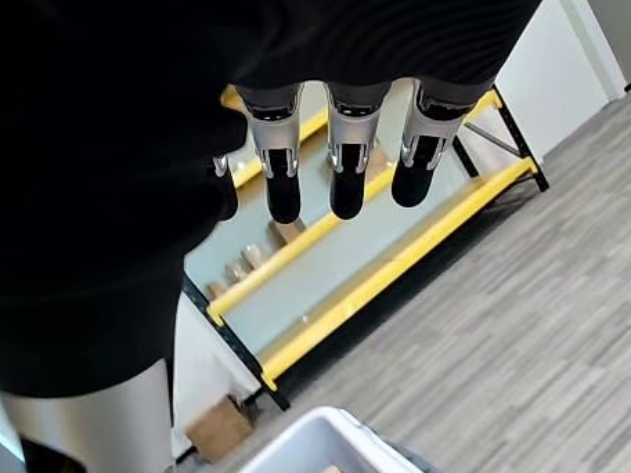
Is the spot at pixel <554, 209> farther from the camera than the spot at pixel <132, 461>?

yep

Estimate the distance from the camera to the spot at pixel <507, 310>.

Depth: 123.2 cm.

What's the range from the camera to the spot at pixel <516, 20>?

That's 7.9 cm.

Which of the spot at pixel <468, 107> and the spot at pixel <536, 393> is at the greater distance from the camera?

the spot at pixel <536, 393>

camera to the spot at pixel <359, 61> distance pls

I'd say 8.1 cm.

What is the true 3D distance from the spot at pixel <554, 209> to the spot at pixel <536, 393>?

I'd say 95.7 cm.

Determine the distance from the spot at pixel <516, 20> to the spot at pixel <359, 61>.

I'd say 2.8 cm.

